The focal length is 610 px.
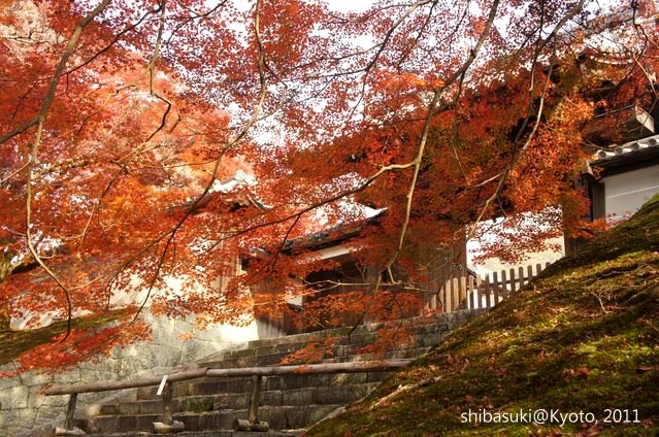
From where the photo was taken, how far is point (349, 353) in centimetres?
1099

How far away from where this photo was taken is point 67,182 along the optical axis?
11901 millimetres

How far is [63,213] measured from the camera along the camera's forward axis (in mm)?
12425

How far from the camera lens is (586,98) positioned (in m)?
12.2

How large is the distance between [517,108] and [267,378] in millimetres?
6605

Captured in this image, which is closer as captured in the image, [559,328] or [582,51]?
[559,328]

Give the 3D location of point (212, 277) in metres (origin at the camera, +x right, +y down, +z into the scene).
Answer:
(-3.07, 1.56, 16.00)

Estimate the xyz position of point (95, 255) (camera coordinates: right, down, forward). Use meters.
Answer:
(-5.53, 0.86, 14.36)

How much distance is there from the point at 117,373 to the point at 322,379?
6.42m

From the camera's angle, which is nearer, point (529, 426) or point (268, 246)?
point (529, 426)

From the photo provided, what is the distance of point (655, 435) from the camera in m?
2.88

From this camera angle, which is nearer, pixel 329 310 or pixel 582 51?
pixel 582 51

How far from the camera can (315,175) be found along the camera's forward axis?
12686 millimetres

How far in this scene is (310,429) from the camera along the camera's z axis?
199 inches

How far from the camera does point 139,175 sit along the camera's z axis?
14620 millimetres

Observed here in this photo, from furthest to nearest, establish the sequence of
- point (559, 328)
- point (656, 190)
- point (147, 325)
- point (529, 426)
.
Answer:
point (147, 325) → point (656, 190) → point (559, 328) → point (529, 426)

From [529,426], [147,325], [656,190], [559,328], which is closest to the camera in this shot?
[529,426]

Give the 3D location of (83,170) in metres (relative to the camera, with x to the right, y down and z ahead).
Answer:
(-5.61, -1.09, 13.83)

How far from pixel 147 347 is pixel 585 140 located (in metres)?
10.8

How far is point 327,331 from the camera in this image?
12713 mm

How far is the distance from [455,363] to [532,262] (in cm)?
4810

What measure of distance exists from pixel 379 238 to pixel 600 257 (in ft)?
25.3

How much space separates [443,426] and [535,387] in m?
0.61
